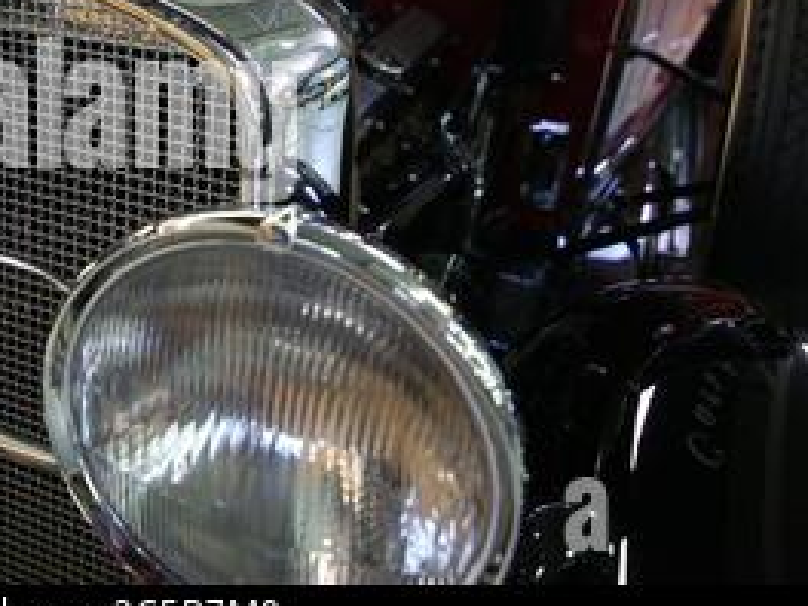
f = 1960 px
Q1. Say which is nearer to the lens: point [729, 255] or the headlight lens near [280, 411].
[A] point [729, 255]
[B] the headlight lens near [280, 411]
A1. B

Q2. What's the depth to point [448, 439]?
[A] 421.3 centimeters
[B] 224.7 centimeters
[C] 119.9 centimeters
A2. C

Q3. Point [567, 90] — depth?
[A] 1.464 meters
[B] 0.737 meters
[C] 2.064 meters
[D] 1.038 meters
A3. C

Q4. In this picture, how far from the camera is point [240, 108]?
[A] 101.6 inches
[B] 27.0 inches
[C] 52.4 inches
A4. C

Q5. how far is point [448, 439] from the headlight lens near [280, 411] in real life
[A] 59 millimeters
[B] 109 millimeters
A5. B

